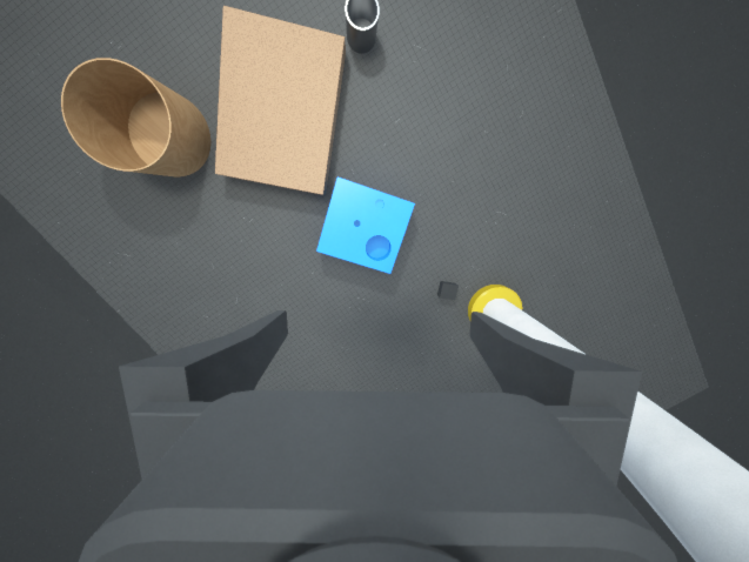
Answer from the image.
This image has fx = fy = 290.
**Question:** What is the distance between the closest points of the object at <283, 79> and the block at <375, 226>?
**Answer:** 13 mm

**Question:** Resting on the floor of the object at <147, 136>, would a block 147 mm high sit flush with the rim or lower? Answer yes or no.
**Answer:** no

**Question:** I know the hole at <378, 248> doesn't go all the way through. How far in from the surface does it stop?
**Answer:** 23 mm

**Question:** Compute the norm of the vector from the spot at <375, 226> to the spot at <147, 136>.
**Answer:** 344 mm

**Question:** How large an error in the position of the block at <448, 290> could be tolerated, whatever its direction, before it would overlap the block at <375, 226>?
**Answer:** 95 mm

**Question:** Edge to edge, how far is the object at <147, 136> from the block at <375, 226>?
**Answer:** 187 mm

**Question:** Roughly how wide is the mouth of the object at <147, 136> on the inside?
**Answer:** 109 mm

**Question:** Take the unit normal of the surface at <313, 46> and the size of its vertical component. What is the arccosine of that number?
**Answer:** 0 degrees

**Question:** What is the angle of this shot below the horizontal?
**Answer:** 74 degrees

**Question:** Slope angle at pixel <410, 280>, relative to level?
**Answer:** 0 degrees

